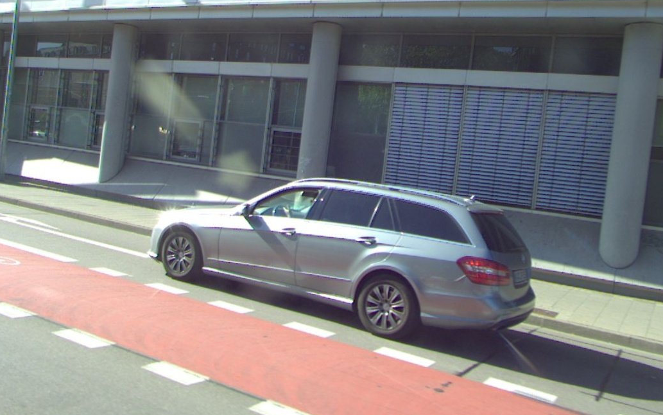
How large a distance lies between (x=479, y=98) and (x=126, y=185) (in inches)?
346

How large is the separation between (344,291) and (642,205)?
20.9 ft

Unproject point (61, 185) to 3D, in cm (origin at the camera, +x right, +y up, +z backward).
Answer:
(-725, 56, -1669)

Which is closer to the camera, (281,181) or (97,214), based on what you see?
(97,214)

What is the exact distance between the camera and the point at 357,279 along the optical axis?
6651 millimetres

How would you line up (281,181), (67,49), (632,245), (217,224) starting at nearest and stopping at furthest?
(217,224)
(632,245)
(281,181)
(67,49)

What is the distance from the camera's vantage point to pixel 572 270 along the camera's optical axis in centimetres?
1082

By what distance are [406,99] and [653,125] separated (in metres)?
4.53

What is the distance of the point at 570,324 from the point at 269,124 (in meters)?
8.41

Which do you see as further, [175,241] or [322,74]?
[322,74]

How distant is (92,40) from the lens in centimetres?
1754

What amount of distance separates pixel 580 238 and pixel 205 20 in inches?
351

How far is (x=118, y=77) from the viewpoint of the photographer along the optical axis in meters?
15.8

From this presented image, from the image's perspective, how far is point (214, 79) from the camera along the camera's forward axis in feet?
51.4

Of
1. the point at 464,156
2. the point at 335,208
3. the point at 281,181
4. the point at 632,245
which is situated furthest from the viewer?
the point at 281,181

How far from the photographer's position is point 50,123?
18405 mm

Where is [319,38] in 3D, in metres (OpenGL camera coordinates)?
(-0.27, 3.36, -13.01)

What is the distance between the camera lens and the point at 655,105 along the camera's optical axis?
1045 cm

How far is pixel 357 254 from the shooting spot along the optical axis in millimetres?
6665

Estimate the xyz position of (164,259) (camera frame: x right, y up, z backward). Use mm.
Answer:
(-2147, -639, -8079)

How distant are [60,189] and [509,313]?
13.9 meters

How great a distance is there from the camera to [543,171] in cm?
1181

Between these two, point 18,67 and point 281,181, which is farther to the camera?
point 18,67
